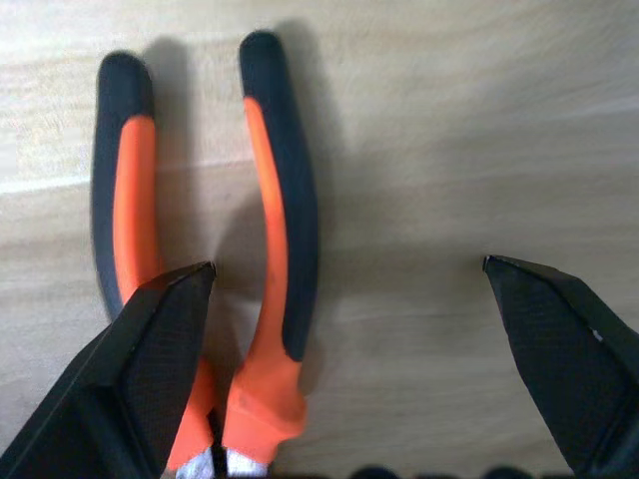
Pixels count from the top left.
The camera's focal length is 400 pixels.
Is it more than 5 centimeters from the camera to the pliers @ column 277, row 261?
Yes
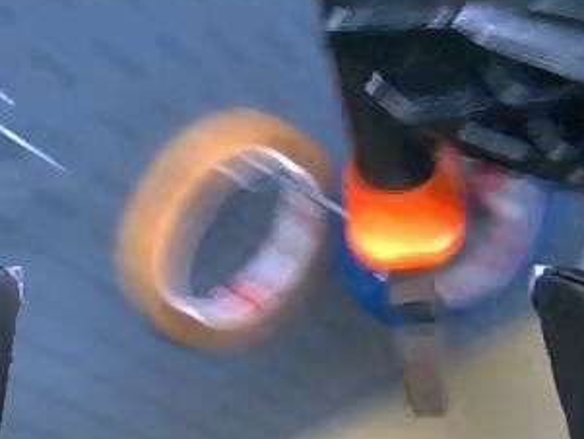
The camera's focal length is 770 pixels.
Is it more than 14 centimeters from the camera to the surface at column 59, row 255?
Yes
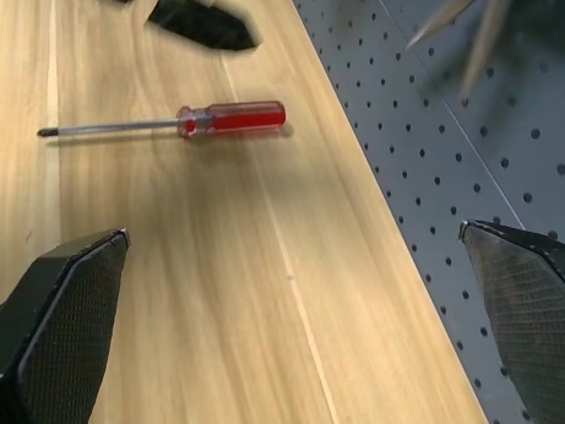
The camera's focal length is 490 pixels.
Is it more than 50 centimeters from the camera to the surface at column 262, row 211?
No
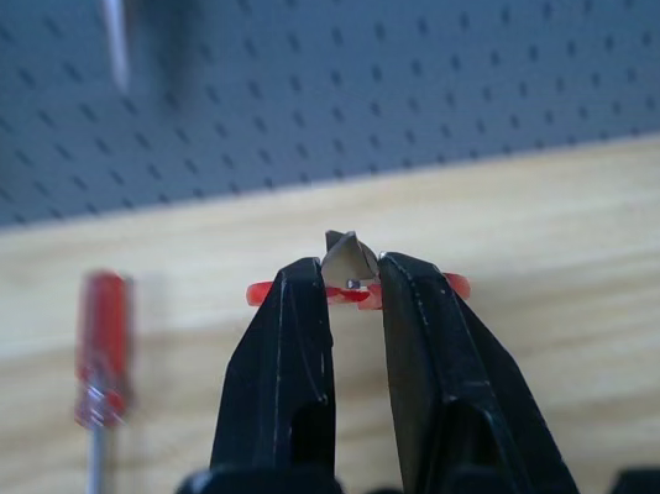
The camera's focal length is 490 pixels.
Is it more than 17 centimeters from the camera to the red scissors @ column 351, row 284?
No
